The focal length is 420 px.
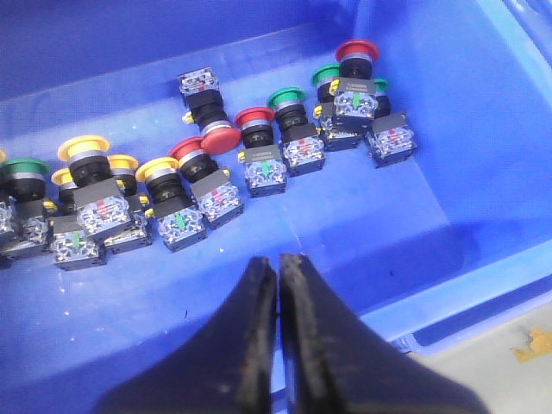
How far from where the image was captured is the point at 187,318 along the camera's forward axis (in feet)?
1.13

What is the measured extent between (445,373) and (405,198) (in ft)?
0.48

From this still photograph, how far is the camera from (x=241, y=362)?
6.2cm

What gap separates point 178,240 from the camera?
34.4 centimetres

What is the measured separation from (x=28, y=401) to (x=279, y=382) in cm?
30.2

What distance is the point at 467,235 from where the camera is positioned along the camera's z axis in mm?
361

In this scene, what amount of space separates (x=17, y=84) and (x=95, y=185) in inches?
5.99

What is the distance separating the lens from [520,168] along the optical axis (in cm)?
28.5

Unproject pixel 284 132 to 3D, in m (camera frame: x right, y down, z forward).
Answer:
(0.007, -0.051, 0.387)

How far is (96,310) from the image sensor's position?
341 mm

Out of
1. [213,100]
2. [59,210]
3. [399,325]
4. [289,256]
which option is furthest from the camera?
[213,100]

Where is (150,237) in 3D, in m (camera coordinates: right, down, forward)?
(-0.106, 0.042, 0.357)

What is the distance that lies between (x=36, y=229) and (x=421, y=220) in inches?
12.68

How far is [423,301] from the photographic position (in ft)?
0.66

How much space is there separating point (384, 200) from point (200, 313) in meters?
0.19

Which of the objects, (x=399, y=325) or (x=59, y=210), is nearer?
(x=399, y=325)

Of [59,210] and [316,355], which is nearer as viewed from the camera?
[316,355]

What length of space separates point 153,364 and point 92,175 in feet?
0.50

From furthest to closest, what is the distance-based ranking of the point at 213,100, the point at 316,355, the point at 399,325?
the point at 213,100 → the point at 399,325 → the point at 316,355

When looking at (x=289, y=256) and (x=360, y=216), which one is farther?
(x=360, y=216)

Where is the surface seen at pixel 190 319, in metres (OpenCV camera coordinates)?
(-0.070, 0.107, 0.344)

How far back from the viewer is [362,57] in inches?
14.83

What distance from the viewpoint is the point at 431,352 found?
31.3 centimetres
